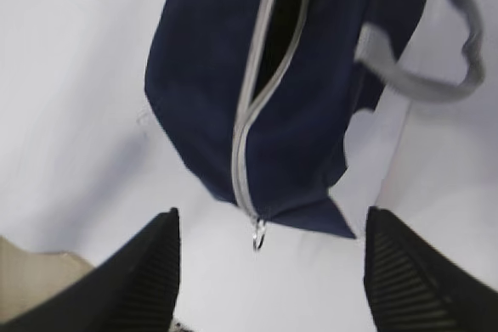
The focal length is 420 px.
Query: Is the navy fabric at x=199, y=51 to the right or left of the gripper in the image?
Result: left
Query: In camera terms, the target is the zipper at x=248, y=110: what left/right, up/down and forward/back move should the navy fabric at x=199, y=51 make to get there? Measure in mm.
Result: right: 26, then down: 32, then forward: 2
